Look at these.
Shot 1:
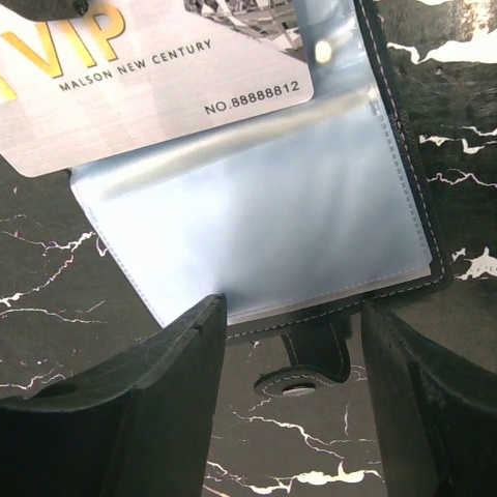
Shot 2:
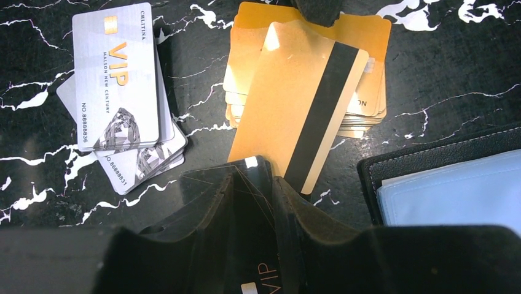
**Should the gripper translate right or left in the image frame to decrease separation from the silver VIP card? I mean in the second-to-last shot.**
Left

